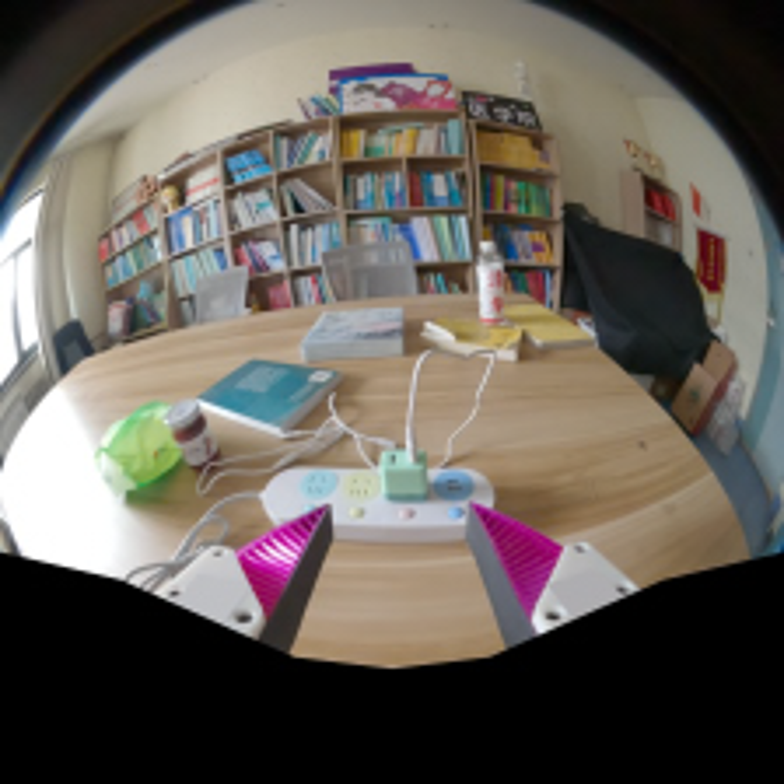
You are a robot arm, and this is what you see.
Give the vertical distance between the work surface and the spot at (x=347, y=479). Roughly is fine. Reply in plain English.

Relative to the work surface, the height of the spot at (x=347, y=479) is 30 millimeters.

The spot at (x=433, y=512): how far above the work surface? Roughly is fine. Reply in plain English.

The spot at (x=433, y=512) is 30 millimeters above the work surface.

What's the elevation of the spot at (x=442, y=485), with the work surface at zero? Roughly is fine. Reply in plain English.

The spot at (x=442, y=485) is 30 millimeters above the work surface.

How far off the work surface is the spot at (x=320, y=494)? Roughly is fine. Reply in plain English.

Measured up from the work surface, the spot at (x=320, y=494) is at 30 millimeters.

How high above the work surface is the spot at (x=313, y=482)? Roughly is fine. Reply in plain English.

Measured up from the work surface, the spot at (x=313, y=482) is at 30 millimeters.

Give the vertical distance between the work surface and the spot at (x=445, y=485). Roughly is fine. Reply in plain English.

The spot at (x=445, y=485) is 30 millimeters above the work surface.

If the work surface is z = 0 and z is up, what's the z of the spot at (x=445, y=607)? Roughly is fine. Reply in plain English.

Relative to the work surface, the height of the spot at (x=445, y=607) is 0 millimeters.

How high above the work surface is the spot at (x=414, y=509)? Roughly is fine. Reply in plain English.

Measured up from the work surface, the spot at (x=414, y=509) is at 30 millimeters.

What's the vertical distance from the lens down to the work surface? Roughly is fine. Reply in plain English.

The lens's height over the work surface is 263 millimeters.

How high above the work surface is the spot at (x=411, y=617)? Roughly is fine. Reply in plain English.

Measured up from the work surface, the spot at (x=411, y=617) is at 0 millimeters.

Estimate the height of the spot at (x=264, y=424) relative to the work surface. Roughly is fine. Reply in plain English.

Measured up from the work surface, the spot at (x=264, y=424) is at 17 millimeters.

